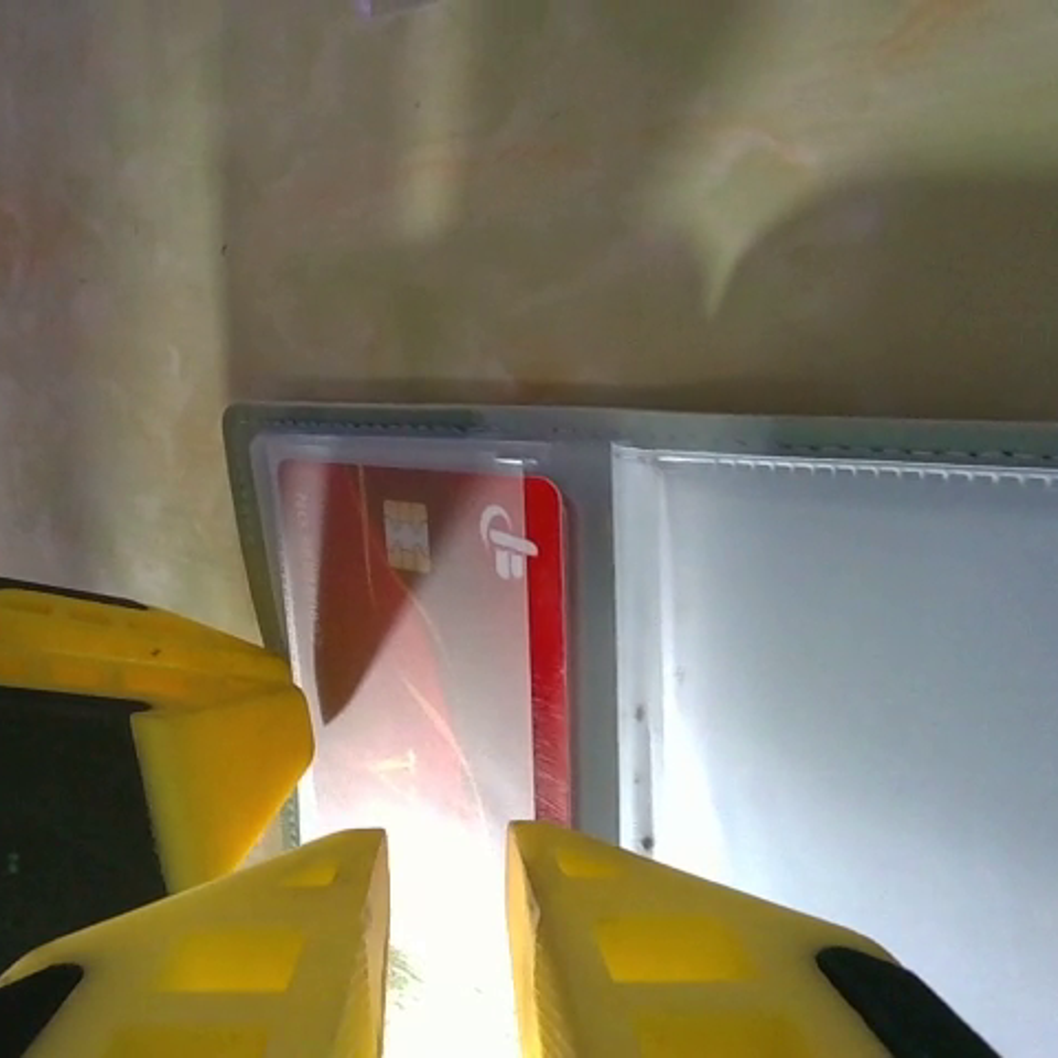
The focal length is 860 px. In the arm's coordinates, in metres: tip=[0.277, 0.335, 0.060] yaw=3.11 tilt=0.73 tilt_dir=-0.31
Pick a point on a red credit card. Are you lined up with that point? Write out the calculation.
Red credit card: at (426, 662)
Spot straight below the gripper: (614, 741)
Error right in the picture ≈ -0.033 m
Error up in the picture ≈ 0.004 m
Picture right, in the arm's axes = (cos(yaw), sin(yaw)) = (cos(3.11), sin(3.11)) = (-1.000, 0.032)
Picture up, in the arm's axes = (-sin(yaw), cos(yaw)) = (-0.032, -1.000)
Move = error right · picture right + error up · picture up = -0.033 · (-1.000, 0.032) + 0.004 · (-0.032, -1.000) = (0.033, -0.005) m
Target = tip + move = (0.277, 0.335) + (0.033, -0.005) = (0.310, 0.330) m
Distance to move = √(0.033² + (-0.005)²) = 0.033 m
Lined up (within 0.02 m)? 0.033 ≥ 0.02, so no
